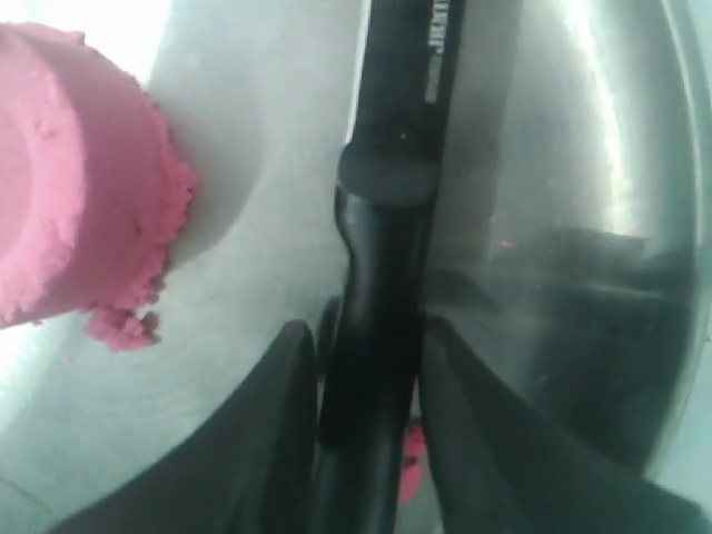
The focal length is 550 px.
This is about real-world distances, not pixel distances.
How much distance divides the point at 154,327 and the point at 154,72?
58 mm

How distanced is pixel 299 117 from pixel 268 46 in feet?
0.053

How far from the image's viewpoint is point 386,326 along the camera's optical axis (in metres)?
0.106

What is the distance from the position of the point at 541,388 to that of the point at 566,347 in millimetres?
11

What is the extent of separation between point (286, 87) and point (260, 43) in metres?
0.010

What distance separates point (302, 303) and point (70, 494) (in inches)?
3.14

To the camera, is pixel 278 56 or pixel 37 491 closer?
pixel 278 56

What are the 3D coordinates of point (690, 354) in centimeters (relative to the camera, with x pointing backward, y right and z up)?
(-11.8, 7.1, -2.3)

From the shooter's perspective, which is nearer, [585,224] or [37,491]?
[585,224]

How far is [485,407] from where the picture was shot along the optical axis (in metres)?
0.078

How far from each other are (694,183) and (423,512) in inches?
3.65

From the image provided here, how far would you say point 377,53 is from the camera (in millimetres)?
103

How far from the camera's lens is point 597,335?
119mm

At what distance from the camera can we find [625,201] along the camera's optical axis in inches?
4.45

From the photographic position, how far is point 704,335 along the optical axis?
0.119 meters

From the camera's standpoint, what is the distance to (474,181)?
0.386 feet

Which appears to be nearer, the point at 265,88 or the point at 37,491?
the point at 265,88

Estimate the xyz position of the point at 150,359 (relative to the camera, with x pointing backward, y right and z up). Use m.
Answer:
(-0.132, -0.049, -0.028)

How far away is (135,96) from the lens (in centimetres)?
11.3

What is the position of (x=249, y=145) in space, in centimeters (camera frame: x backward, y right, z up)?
(-12.0, -2.3, 2.2)

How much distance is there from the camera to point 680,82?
0.107m
